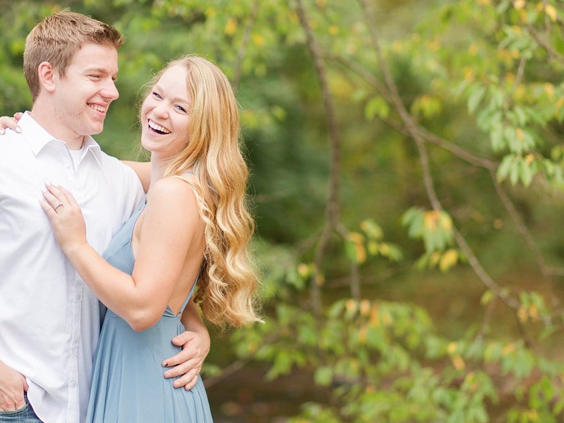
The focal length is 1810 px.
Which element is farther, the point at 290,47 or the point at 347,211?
the point at 347,211

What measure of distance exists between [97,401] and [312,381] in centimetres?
1881

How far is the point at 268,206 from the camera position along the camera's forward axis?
80.9 feet

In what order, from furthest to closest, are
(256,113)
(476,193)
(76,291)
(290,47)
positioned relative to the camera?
(476,193)
(290,47)
(256,113)
(76,291)

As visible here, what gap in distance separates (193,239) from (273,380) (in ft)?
63.3

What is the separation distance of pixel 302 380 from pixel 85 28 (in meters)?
19.1

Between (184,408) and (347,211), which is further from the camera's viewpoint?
(347,211)

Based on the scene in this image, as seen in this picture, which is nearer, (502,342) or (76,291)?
(76,291)

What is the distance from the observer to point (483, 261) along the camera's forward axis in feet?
93.7

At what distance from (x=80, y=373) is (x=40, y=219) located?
553 millimetres

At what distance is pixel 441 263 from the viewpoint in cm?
980

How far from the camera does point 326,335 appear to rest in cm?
1114

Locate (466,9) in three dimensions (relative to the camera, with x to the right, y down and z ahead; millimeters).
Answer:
(1133, -1245, 11141)

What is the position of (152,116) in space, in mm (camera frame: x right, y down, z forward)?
(-405, -297, 5658)

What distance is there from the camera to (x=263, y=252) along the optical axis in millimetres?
14017

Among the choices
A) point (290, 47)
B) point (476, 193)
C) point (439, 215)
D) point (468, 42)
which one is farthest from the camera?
point (476, 193)

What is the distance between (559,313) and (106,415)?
172 inches

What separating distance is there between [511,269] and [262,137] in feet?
23.6

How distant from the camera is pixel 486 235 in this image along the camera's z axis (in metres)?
29.1

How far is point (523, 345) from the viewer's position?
32.1ft

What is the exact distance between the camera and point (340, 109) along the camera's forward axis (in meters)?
30.2

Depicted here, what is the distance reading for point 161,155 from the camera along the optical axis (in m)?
5.77

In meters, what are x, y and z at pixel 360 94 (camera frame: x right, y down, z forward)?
(0.52, -0.78, 12.05)
